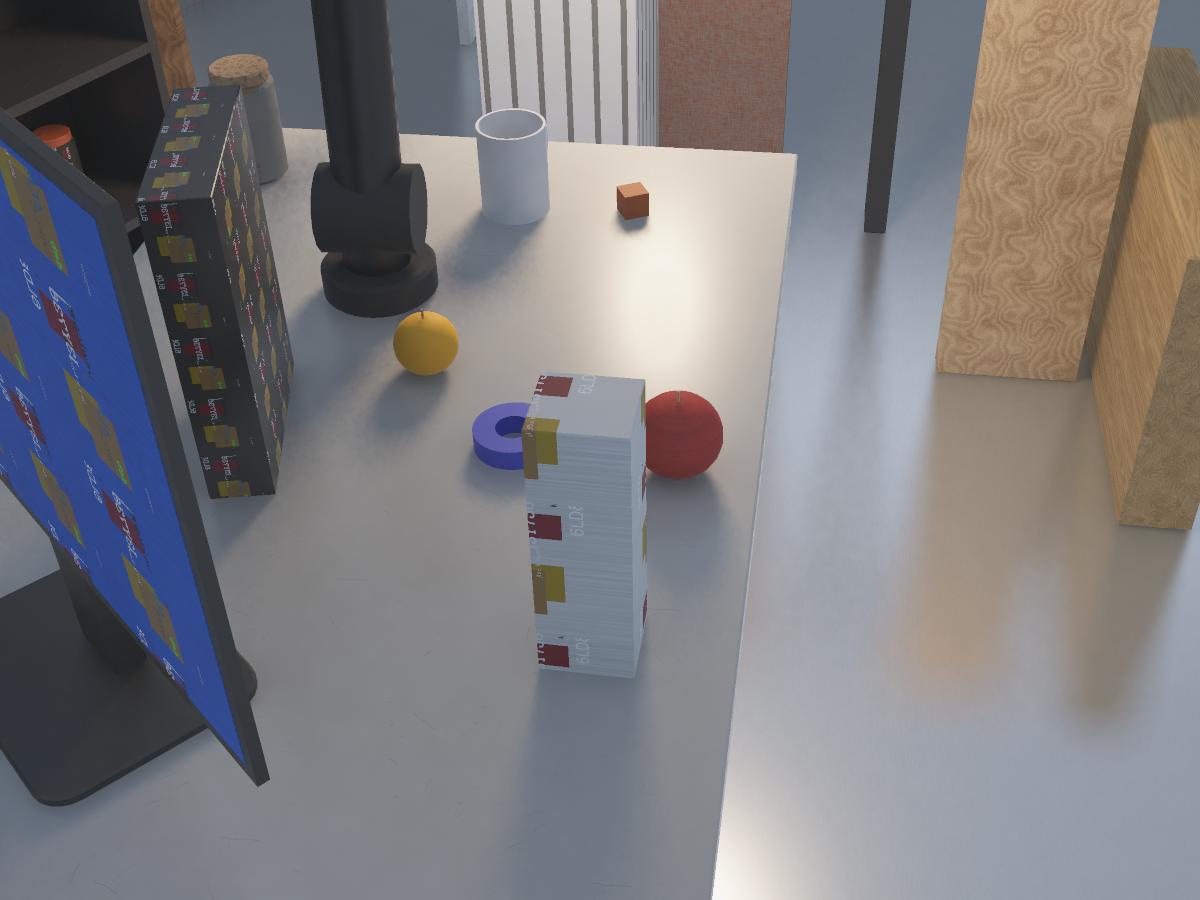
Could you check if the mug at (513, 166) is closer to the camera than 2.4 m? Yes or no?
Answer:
yes
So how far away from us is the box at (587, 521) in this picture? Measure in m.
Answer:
0.96 m
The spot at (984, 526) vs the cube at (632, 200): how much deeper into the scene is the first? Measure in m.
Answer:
1.01 m
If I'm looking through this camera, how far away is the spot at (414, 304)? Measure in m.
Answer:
1.44 m
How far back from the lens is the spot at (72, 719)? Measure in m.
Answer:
1.02 m
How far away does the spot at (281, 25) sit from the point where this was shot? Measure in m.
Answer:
4.44 m
